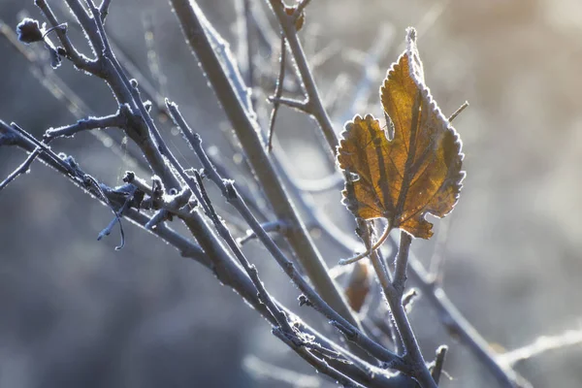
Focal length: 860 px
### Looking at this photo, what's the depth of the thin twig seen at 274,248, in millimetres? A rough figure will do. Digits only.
294

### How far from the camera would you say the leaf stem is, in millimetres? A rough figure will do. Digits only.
298

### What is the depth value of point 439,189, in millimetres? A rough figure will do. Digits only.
294

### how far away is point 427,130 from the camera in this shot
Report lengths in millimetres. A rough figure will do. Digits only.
286

